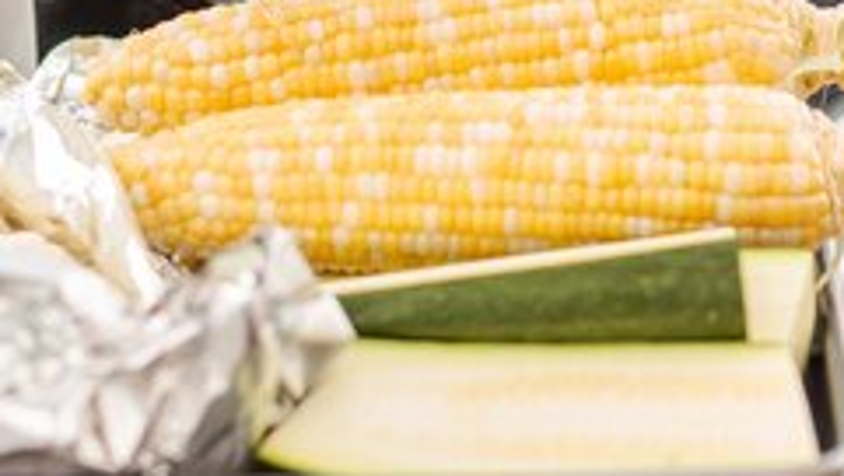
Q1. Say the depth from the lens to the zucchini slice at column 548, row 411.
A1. 89.2 cm

